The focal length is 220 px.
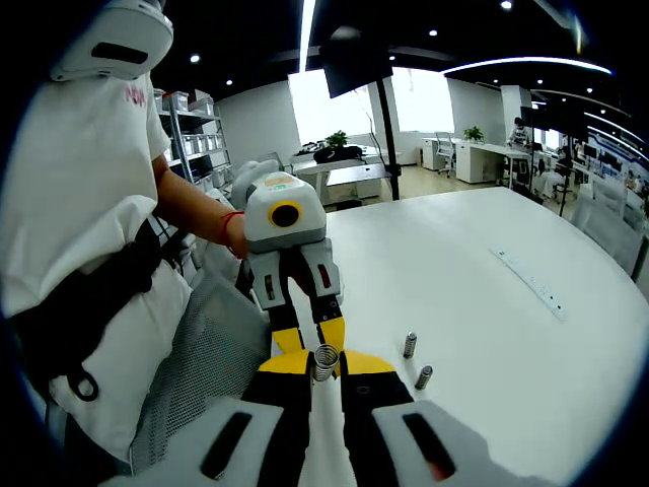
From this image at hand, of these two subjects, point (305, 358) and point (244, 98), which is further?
point (244, 98)

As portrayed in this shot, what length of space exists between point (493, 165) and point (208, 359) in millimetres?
4452

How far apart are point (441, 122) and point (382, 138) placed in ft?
5.69

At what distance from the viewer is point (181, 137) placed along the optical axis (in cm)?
145.5

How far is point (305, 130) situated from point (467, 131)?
3.31 metres

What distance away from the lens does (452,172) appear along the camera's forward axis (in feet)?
12.39

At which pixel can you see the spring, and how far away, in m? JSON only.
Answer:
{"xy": [325, 357], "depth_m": 0.116}

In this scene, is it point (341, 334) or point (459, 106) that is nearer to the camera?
point (341, 334)

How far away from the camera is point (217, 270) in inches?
37.63

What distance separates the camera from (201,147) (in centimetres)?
200.5

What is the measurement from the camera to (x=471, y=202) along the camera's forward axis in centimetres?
73.5

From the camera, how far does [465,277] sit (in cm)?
40.5

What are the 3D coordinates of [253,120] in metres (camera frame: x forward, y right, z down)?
(3.729, -1.592, -2.797)

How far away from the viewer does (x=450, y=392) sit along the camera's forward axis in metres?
0.22

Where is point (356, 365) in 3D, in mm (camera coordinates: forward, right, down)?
(90, 13, 53)

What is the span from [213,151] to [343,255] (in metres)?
2.72

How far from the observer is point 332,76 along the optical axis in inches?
34.15

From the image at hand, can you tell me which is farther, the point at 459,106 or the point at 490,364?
the point at 459,106
